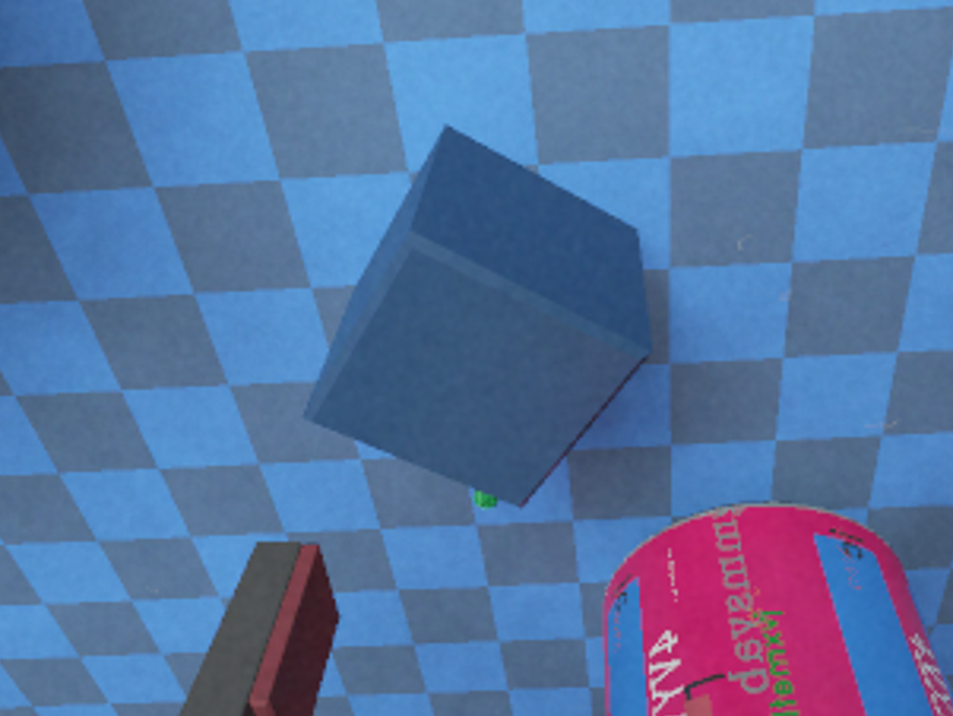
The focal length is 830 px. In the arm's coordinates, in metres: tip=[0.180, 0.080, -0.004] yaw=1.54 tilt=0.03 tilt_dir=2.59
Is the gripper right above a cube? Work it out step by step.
Cube: at (485, 324)
Going straight down, the gripper lands at: (643, 393)
Offset right in the picture ≈ -0.024 m
Offset up in the picture ≈ 0.041 m
Picture right, in the arm's axes = (cos(yaw), sin(yaw)) = (cos(1.54), sin(1.54)) = (0.031, 1.000)
Picture up, in the arm's axes = (-sin(yaw), cos(yaw)) = (-1.000, 0.031)
Move = offset right × picture right + offset up × picture up = -0.024 × (0.031, 1.000) + 0.041 × (-1.000, 0.031) = (-0.042, -0.023) m
Target = tip + move = (0.180, 0.080) + (-0.042, -0.023) = (0.138, 0.057) m
Distance to move = √((-0.042)² + (-0.023)²) = 0.048 m
Lined up (within 0.02 m)? 0.048 ≥ 0.02, so no
